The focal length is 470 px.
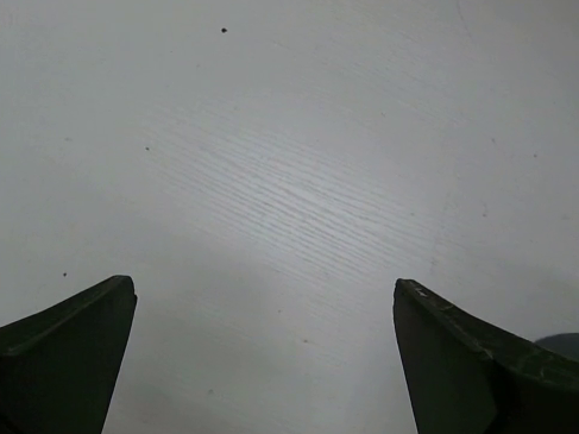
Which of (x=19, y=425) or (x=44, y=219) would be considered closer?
(x=19, y=425)

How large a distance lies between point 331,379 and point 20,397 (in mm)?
268

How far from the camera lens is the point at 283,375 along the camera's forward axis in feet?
1.057

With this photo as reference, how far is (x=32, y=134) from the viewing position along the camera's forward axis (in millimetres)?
320

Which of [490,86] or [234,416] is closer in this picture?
[234,416]

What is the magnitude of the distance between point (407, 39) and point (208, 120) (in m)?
0.171

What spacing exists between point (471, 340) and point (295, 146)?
0.270 meters

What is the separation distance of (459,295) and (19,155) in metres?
0.331

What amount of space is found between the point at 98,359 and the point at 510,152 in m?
0.352

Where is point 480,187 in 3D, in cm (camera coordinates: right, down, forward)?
(14.9, -2.3, 36.7)

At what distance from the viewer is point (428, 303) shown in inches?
4.54

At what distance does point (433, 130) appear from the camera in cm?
36.7

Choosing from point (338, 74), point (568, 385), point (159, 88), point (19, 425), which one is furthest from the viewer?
point (338, 74)

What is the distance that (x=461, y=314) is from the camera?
10.8cm

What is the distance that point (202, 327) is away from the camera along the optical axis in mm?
318

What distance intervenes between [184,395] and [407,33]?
0.319 m

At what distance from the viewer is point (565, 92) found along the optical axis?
1.286ft

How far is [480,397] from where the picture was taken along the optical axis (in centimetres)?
8.2

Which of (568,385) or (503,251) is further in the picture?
(503,251)

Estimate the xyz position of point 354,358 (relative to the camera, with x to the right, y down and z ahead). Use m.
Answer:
(0.047, 0.101, 0.332)

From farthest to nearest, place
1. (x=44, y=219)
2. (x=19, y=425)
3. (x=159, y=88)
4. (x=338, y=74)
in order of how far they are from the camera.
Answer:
(x=338, y=74)
(x=159, y=88)
(x=44, y=219)
(x=19, y=425)

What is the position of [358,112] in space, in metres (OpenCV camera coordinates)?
(0.052, -0.079, 0.360)

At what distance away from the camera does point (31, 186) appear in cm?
31.4
